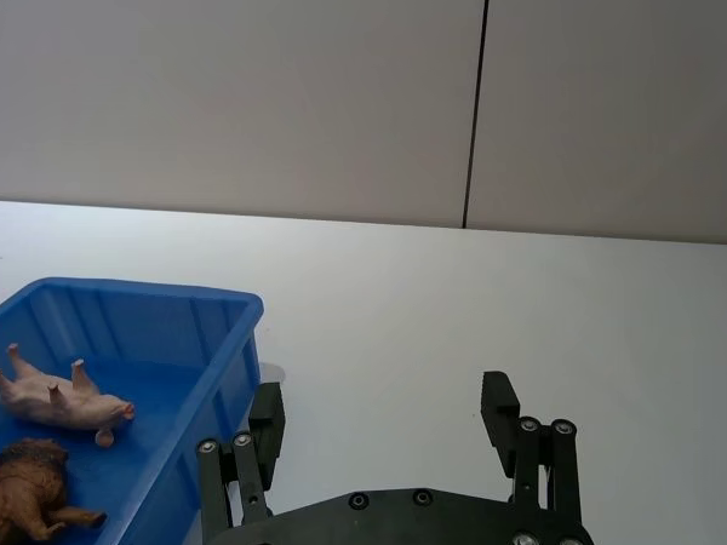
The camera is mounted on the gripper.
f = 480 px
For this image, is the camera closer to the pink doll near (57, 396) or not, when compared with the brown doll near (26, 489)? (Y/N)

N.

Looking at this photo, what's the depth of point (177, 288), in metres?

About 0.340 metres.

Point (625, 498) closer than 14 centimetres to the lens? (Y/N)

N.

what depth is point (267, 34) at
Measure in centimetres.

About 49.5 centimetres.

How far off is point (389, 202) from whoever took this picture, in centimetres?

About 57.1 centimetres.

